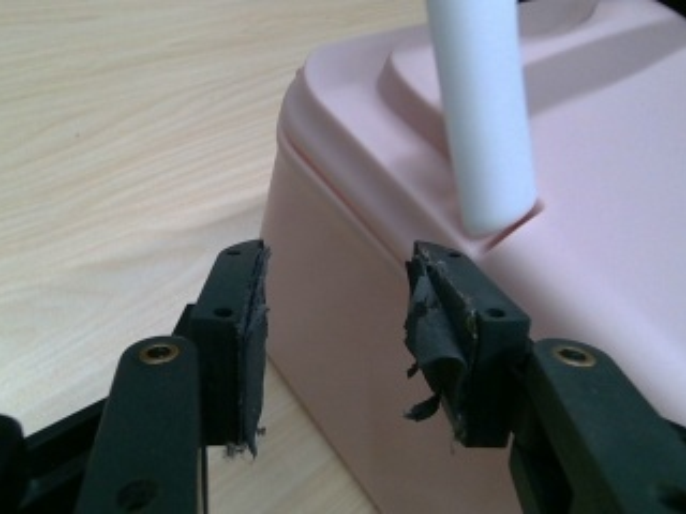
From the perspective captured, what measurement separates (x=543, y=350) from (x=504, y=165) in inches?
1.71

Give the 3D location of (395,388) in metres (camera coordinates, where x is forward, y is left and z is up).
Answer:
(0.157, -0.017, -0.044)

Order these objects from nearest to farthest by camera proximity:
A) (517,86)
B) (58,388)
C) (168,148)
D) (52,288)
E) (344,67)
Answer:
(517,86)
(344,67)
(58,388)
(52,288)
(168,148)

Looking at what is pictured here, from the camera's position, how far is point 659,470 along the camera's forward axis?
0.175 feet

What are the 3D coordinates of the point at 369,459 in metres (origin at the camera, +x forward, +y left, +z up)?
(0.190, -0.011, -0.082)

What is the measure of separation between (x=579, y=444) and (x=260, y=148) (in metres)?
0.298

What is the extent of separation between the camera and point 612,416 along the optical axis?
0.200 feet

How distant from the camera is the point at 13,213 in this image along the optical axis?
0.238 m

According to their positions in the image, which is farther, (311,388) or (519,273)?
(311,388)

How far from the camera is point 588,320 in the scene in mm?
102

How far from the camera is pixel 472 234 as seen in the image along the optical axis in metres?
0.095

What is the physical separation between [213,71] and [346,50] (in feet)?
0.848

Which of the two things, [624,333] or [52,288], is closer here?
[624,333]

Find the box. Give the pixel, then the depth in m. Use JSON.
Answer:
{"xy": [597, 215], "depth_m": 0.118}

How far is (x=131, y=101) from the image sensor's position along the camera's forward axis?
31.5 cm

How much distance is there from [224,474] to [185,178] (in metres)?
0.177

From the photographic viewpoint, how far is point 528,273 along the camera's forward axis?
0.349 feet

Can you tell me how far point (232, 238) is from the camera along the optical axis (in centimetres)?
27.1
